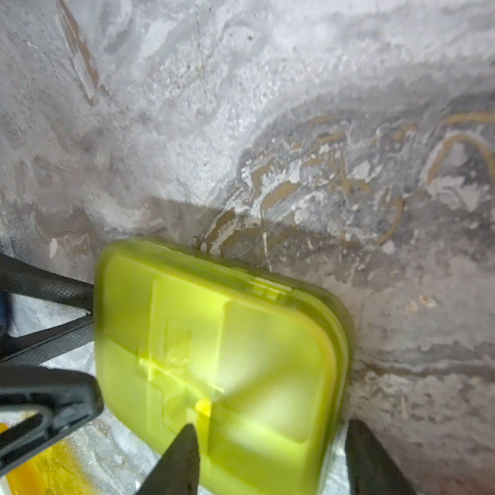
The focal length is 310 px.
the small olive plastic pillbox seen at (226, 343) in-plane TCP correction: 2 cm left, then 3 cm up
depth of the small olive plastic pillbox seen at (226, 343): 9 cm
